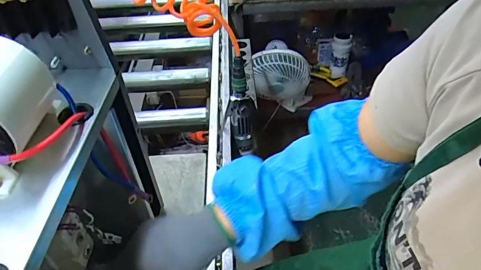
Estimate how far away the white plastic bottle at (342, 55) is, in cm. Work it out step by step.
Opposite edges: (342, 32), (339, 78)
Real size ≈ 16.9 cm
Size in pixels = √((342 - 339)² + (78 - 32)²) = 46 px
Focal length ≈ 360 px
Depth = focal length × real size / size in pixels = 360 × 16.9 / 46 = 132.3 cm
